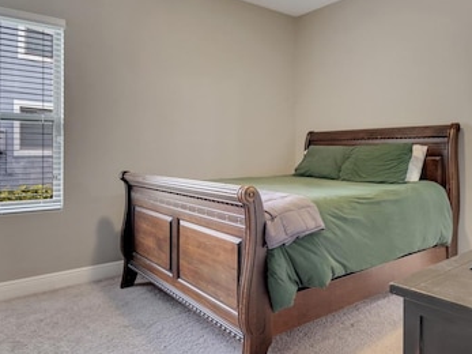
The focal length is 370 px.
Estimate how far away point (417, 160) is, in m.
3.123
